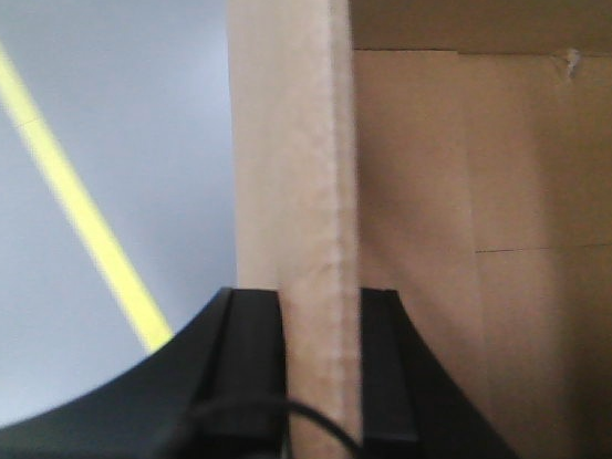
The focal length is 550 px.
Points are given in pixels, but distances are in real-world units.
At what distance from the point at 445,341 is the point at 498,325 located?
3.6cm

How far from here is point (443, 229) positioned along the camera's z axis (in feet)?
1.11

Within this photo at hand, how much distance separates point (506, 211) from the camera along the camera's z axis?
34.9 centimetres

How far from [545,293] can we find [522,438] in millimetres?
87

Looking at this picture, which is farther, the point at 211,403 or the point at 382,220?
the point at 382,220

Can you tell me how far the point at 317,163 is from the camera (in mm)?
86

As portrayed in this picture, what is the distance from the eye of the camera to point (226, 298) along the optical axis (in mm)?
109

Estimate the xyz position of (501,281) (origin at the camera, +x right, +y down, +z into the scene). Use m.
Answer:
(0.121, 0.032, 0.343)

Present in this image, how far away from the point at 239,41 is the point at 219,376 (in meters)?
0.15

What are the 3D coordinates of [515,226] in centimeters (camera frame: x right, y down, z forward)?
(13.2, -0.2, 34.9)

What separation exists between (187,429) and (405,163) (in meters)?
0.29

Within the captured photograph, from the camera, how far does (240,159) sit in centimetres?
22.1

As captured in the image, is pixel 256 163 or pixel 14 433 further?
pixel 256 163

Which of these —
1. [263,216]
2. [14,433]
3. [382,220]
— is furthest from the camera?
[382,220]

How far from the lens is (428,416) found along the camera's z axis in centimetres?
7.9

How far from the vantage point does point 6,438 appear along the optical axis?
0.201 ft

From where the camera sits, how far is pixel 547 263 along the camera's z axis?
13.83 inches

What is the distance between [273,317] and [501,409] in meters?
0.28

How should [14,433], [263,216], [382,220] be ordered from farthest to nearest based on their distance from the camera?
[382,220]
[263,216]
[14,433]

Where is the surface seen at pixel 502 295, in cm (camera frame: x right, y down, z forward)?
(12.2, 4.1, 34.3)

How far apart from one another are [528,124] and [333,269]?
0.32 m

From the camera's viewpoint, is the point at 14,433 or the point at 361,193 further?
the point at 361,193

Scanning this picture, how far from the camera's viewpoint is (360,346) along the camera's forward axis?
3.43 inches
